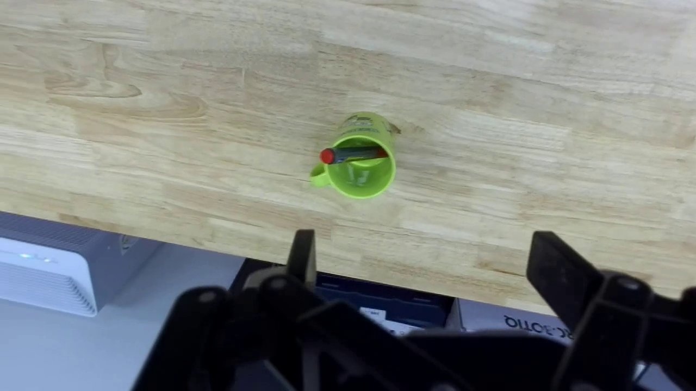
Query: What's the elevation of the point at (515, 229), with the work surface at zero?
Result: 0.0 cm.
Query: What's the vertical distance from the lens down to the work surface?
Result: 53.2 cm.
